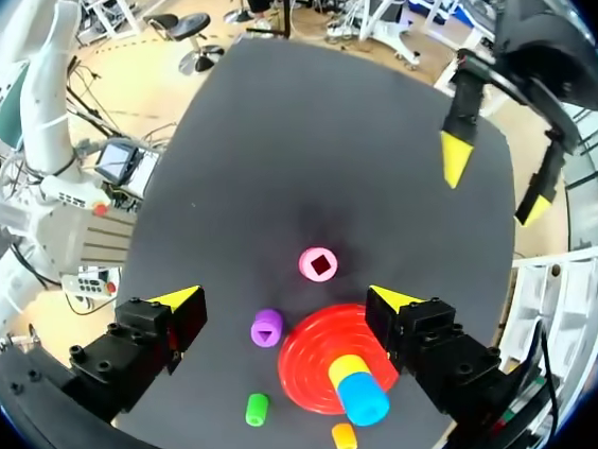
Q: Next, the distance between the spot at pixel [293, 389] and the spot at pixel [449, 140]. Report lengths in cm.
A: 30.8
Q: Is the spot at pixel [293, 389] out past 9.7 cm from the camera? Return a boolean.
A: true
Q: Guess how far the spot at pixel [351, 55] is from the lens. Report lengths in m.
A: 0.328
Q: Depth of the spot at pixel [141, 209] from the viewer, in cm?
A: 28.2
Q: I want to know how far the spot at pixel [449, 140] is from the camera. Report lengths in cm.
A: 11.9
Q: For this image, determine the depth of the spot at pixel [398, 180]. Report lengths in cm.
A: 29.4
